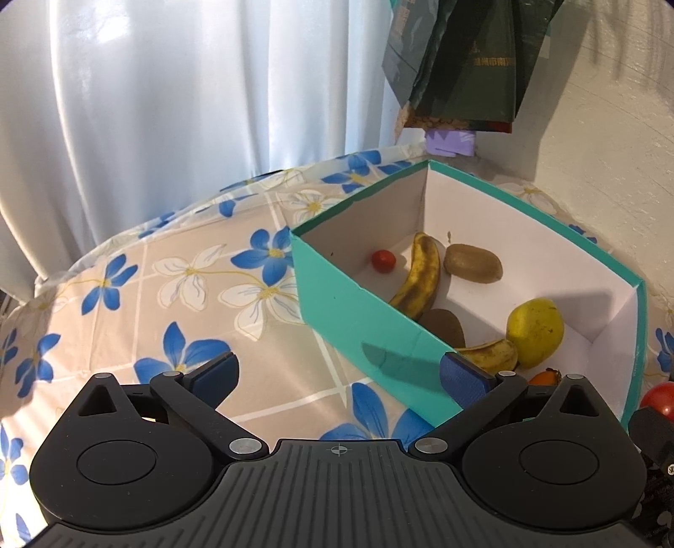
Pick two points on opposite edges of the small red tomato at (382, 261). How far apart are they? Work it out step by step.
Physical span: about 3.0 cm
Opposite edges: (370, 261), (396, 261)
Apparent span = 396 - 370 = 26 px
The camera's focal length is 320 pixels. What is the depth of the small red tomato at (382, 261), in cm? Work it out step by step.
Distance from the camera = focal length * physical span / apparent span = 320 * 3.0 / 26 = 36.9 cm
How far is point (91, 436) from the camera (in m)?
0.05
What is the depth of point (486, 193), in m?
0.31
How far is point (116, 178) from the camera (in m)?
0.40
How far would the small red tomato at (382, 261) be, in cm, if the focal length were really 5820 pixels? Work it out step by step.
Distance from the camera = focal length * physical span / apparent span = 5820 * 3.0 / 26 = 671.5 cm
